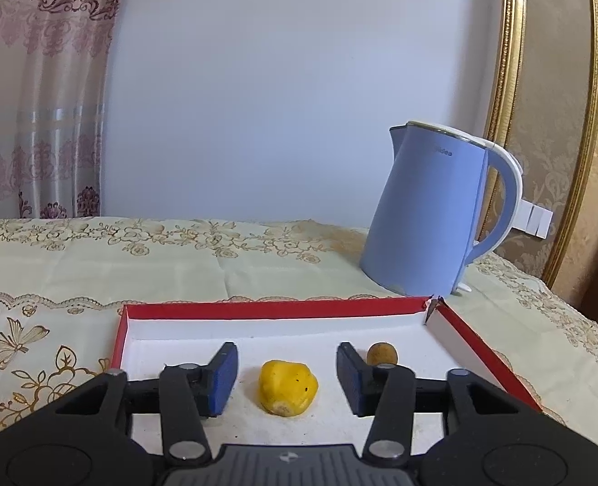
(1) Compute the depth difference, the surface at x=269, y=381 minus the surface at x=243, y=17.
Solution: -0.668 metres
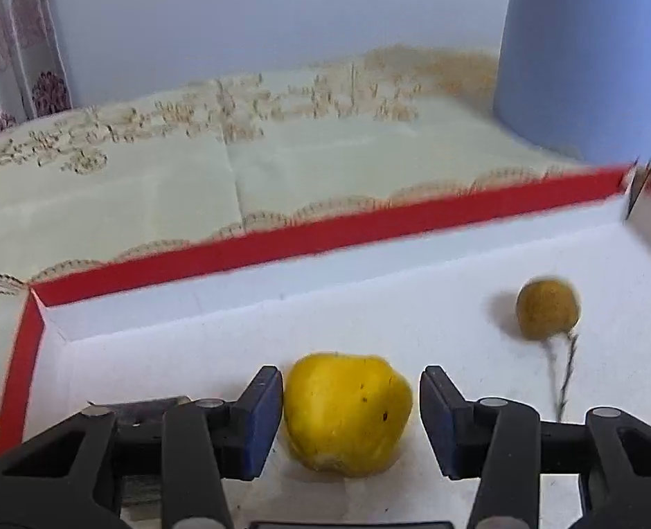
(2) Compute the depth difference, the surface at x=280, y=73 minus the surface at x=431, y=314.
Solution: 0.253 metres
